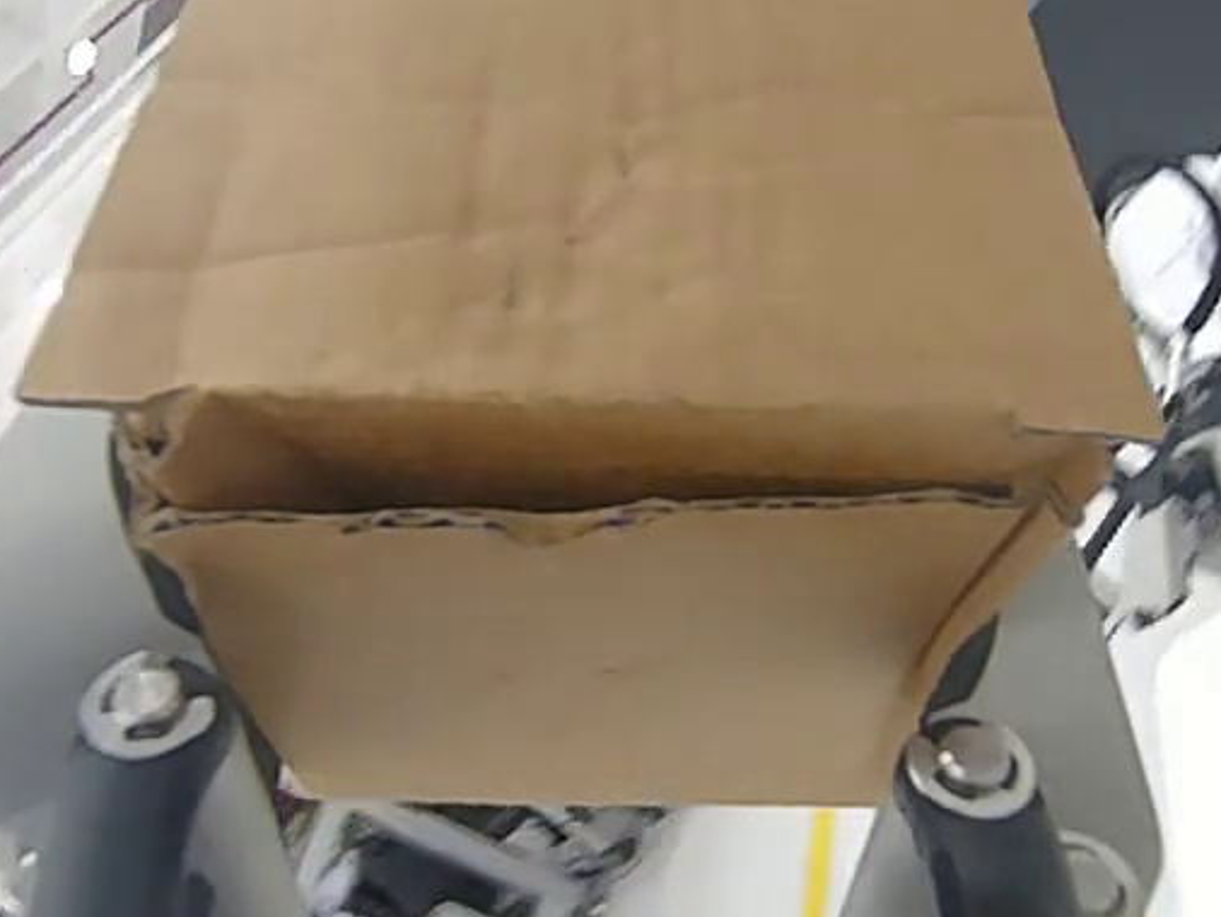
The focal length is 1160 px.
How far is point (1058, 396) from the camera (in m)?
0.082
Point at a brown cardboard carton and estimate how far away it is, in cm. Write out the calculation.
Pixel: (597, 314)
Edge pixels: (56, 312), (1131, 341)
Span in the image = sqrt((1131 - 56)**2 + (341 - 312)**2) = 1075 px
Actual span ~ 8.3 cm
Distance = focal length * actual span / span in the image = 1160 * 8.3 / 1075 = 9.0 cm
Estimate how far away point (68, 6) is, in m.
8.055
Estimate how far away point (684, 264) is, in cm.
8.8
